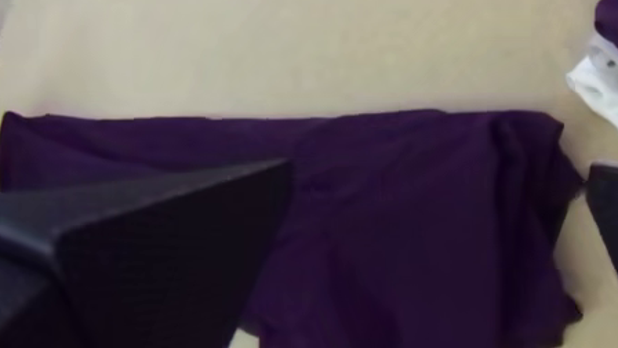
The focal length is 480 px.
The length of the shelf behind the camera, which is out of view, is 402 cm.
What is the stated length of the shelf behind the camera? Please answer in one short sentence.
The stated length of the shelf is 402 cm.

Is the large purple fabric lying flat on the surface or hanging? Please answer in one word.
Flat

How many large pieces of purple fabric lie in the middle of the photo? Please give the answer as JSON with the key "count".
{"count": 1}

Point column 569, row 258 closer than point column 351, row 141? (yes/no)
yes

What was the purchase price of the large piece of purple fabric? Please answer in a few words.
The photo cannot show that.

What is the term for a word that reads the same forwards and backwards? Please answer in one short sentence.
Such a word is called a palindrome.

Distance of point column 231, row 86 from the lens? Answer in mm. Say it as you would aloud.
four hundred twelve millimetres

